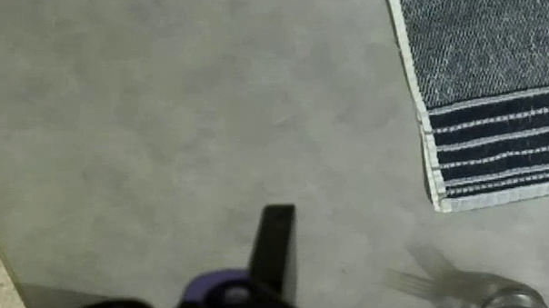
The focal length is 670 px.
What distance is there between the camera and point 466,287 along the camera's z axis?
0.700 m

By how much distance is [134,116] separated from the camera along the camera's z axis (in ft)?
2.156

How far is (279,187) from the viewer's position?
0.675m

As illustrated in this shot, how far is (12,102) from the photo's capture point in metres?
0.672

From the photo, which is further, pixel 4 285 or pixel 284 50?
pixel 4 285

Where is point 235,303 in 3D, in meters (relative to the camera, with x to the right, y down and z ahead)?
(-0.006, 0.025, 0.113)

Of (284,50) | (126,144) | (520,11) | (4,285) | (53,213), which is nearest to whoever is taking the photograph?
(520,11)

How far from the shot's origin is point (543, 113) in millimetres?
576

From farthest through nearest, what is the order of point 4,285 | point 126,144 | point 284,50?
1. point 4,285
2. point 126,144
3. point 284,50

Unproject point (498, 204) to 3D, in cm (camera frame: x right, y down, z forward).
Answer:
(22.2, 5.1, 64.1)

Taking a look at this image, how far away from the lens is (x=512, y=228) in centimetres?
65.2

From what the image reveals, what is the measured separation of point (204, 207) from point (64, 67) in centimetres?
19.0

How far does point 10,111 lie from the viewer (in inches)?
26.72

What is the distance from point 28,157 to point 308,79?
300 millimetres

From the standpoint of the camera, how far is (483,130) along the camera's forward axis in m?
0.595

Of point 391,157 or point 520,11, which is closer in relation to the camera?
point 520,11

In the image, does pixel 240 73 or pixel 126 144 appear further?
pixel 126 144

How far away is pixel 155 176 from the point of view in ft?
2.268

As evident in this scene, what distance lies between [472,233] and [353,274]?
0.138 metres

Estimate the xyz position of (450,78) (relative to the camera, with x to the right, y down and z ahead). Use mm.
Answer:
(155, -66, 572)

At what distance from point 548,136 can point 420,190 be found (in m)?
0.134

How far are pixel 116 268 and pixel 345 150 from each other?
30.2 centimetres

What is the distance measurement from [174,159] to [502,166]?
1.047 ft
